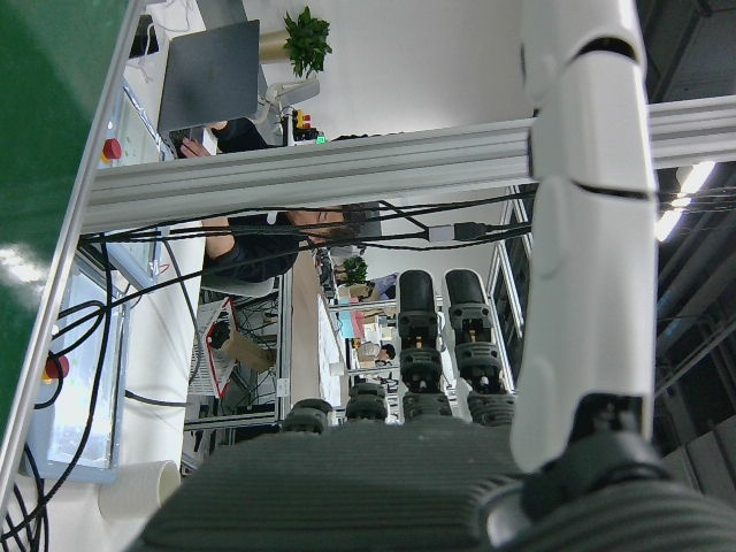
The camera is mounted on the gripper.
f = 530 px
Q1. i need the depth for the point at (x=178, y=265)
A1. ~1.131 m.

Q2. depth from camera for the point at (x=7, y=232)
A2. ~0.272 m.

Q3. How far is the point at (x=588, y=450) from where the picture was taken?
A3. ~0.072 m.

Q4. Looking at this photo, would you say the point at (x=579, y=281) is nearer to the camera than the point at (x=181, y=190)?
A4. Yes.

Q5. What depth does the camera see the point at (x=59, y=52) at?
A5. ~0.338 m.

Q6. The point at (x=588, y=450) to the point at (x=362, y=386), how far?
A6. ~0.151 m.

